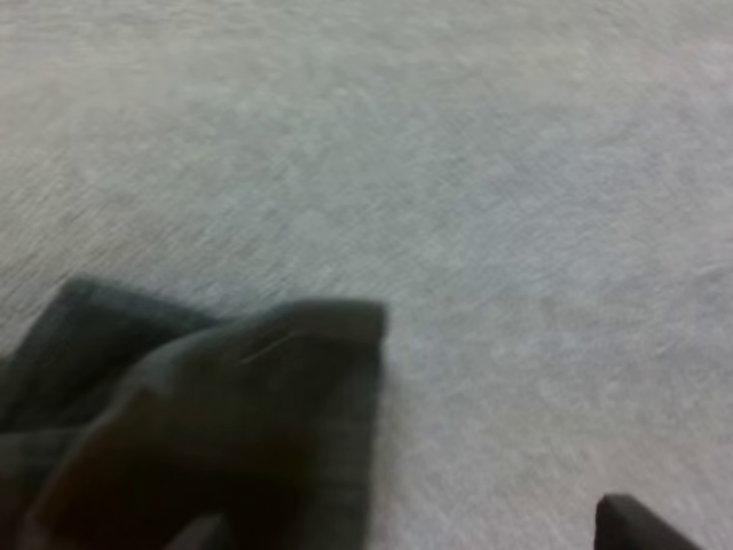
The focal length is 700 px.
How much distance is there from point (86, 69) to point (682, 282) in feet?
0.769

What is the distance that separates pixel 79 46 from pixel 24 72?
22 mm

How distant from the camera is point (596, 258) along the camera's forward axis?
0.259 metres

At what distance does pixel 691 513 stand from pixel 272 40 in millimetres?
234

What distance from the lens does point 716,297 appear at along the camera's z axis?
0.262m

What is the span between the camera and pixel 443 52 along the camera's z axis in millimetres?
279

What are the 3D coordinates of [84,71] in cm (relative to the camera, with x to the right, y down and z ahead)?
(-11.0, -7.9, 25.9)

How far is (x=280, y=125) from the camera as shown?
26.8cm

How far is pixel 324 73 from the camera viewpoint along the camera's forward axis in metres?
0.277

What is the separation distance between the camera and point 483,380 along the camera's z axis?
241 mm

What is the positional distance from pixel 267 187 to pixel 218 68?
0.177ft

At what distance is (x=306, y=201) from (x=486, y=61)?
0.092 m

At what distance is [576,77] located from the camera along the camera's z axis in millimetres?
278

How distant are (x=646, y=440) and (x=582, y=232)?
78 millimetres

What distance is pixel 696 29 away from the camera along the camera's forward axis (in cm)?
29.6

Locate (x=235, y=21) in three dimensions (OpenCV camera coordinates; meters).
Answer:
(-0.058, -0.105, 0.278)

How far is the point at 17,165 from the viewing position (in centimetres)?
24.3

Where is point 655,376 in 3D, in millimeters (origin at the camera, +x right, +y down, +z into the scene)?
(98, 32, 251)
